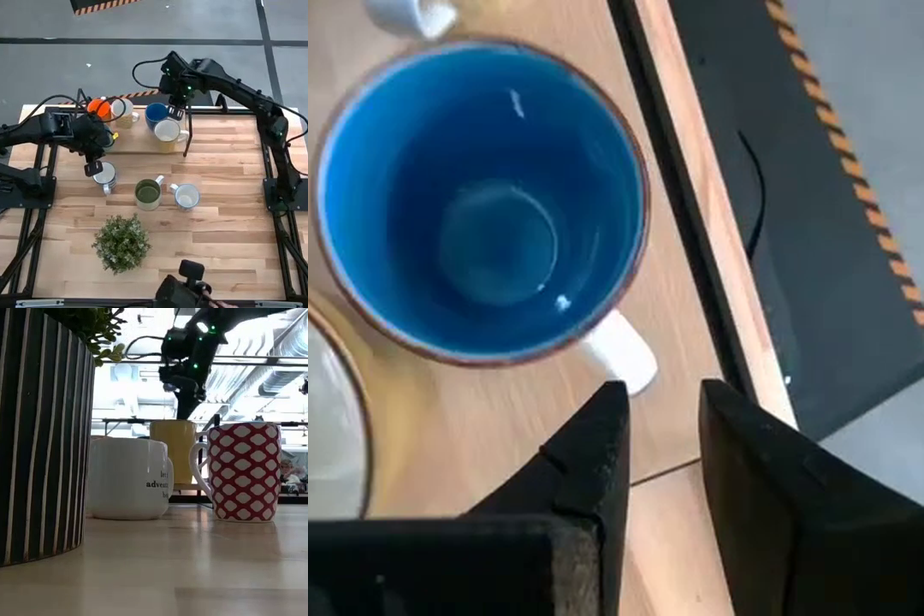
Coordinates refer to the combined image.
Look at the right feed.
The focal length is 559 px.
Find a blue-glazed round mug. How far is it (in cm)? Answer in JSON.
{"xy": [483, 197], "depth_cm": 23.3}
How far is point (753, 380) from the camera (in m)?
0.289
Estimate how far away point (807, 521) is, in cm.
6.0
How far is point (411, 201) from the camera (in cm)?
19.9
